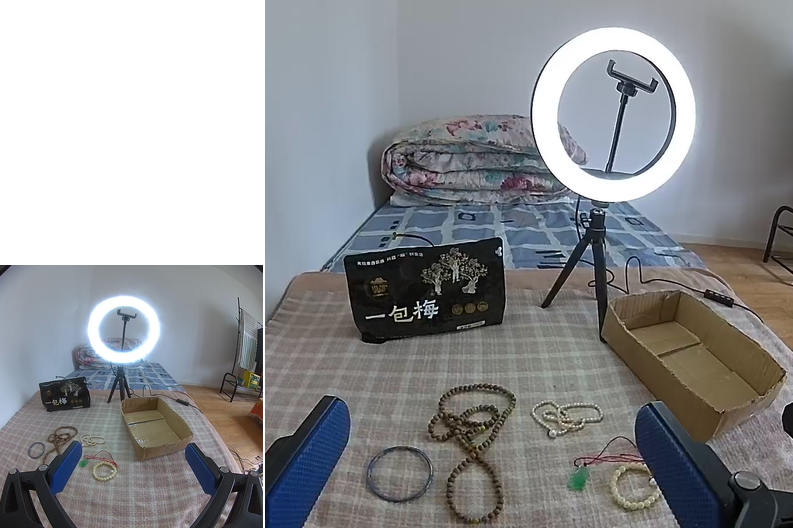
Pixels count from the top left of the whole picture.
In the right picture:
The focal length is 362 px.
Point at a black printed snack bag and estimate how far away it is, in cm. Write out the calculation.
Position in the image: (426, 289)
Edge pixels: (349, 301), (504, 280)
Size in the image = √((504 - 349)² + (301 - 280)²) = 156 px
Real size ≈ 23.5 cm
Distance = focal length × real size / size in the image = 362 × 23.5 / 156 = 54.5 cm
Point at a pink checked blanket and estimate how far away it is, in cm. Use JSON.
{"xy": [382, 366], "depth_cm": 49.2}
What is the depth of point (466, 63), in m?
1.435
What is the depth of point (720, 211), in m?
1.795
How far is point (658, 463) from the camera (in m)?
0.089
